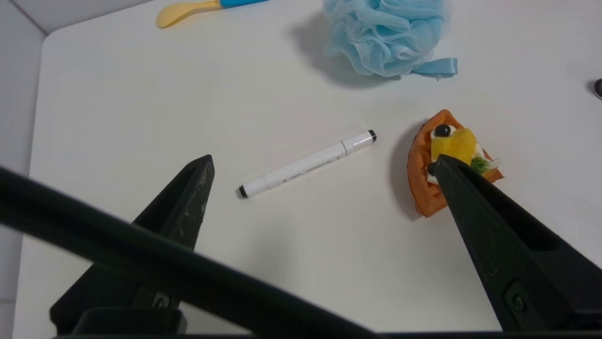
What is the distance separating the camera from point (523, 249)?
76mm

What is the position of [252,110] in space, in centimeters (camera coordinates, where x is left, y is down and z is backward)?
(5.8, -7.3, -36.5)

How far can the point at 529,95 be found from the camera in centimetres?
33.2

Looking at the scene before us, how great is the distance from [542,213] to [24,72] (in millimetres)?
644

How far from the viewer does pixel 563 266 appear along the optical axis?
7.1 cm

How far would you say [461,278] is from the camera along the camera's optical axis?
0.260 m

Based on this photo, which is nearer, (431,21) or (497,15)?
(431,21)

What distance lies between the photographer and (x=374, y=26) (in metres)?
0.301

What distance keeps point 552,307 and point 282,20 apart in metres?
0.444

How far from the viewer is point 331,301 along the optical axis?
0.264 metres

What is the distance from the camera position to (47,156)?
0.370 m

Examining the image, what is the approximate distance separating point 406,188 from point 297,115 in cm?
14.6

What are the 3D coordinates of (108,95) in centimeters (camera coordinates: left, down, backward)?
(25.7, -10.2, -40.3)

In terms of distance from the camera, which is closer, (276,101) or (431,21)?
(431,21)

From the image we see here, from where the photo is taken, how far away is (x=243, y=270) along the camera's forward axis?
284mm

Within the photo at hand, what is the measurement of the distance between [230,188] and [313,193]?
89 millimetres

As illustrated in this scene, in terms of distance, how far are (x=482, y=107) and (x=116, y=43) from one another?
0.505 metres

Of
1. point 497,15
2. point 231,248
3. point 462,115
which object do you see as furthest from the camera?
point 497,15

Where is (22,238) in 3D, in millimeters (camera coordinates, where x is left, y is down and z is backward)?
(301, 72, -325)

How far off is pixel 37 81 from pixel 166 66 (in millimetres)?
195

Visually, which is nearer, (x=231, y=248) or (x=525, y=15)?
(x=231, y=248)

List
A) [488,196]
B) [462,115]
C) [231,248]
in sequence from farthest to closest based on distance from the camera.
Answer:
[462,115], [231,248], [488,196]

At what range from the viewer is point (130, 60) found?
0.428 metres
